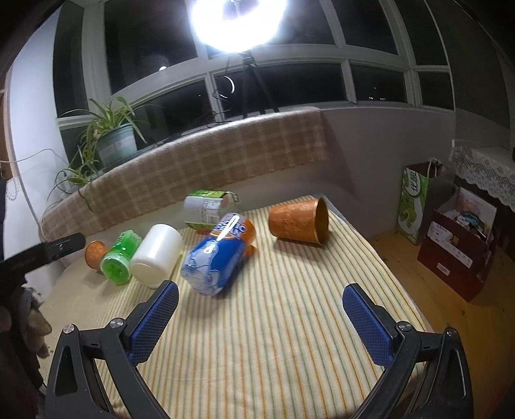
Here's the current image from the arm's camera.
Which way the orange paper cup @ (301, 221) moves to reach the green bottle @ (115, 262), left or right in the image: left.
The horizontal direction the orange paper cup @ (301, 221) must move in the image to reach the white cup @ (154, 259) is left.
